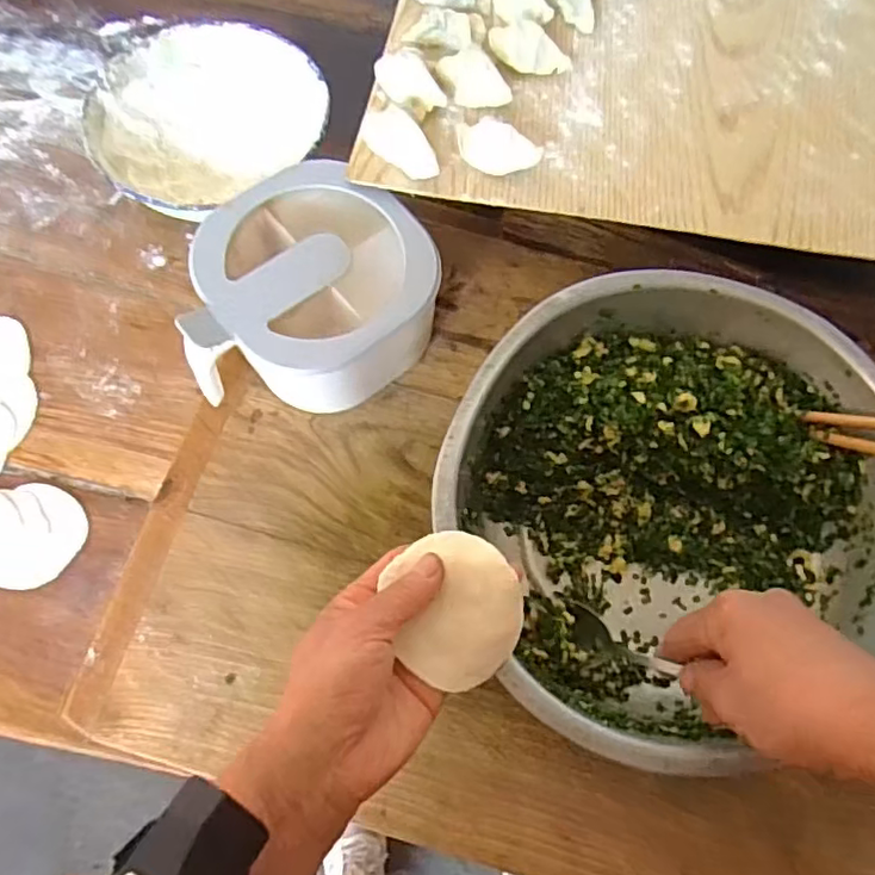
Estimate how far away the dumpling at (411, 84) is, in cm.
46.5
